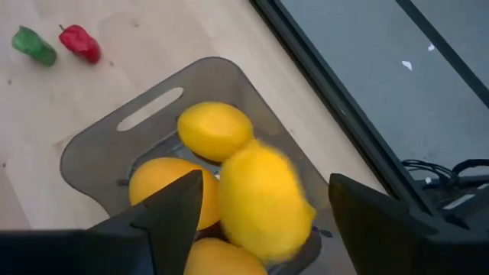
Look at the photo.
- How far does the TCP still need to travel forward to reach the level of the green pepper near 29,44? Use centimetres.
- 15 centimetres or so.
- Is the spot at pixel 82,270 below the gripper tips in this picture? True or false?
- True.
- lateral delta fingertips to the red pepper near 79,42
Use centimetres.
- About 17 centimetres left.
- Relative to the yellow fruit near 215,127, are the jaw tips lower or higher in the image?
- The jaw tips are lower in the image.
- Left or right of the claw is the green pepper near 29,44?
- Hmm, left.
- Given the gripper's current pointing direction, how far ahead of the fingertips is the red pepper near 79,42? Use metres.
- 0.16 metres from the fingertips.
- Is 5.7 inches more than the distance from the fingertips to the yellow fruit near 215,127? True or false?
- True
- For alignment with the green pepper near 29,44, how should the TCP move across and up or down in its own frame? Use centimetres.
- Move the gripper 22 centimetres left and 6 centimetres up.
